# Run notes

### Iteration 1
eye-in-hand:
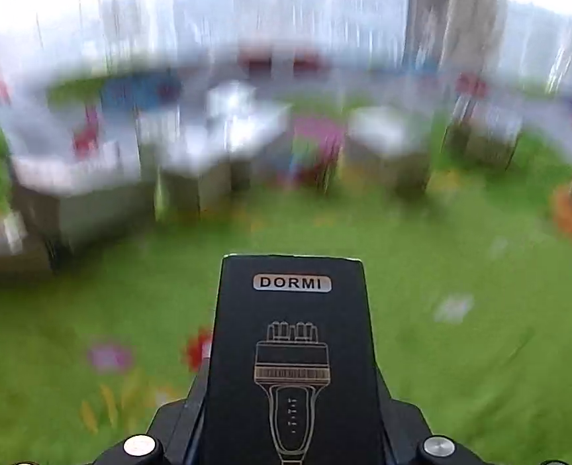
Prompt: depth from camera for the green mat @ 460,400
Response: 165 mm


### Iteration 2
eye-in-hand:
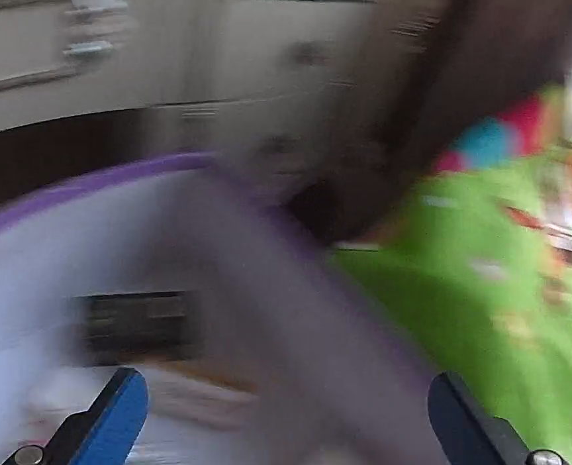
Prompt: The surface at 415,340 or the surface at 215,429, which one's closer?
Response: the surface at 415,340

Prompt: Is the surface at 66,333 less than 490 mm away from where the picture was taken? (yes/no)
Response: yes

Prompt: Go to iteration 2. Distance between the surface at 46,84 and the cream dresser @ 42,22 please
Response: 52 mm

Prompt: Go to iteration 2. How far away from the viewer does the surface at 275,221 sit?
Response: 252 mm

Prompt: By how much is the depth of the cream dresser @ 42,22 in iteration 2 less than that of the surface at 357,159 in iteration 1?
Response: 108 mm

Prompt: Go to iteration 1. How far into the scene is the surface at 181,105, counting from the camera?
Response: 437 mm

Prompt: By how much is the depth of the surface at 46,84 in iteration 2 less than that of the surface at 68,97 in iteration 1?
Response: 170 mm

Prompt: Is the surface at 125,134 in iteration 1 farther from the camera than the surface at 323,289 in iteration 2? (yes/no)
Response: yes

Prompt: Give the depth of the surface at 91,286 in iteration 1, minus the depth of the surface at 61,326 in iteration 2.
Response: -47 mm

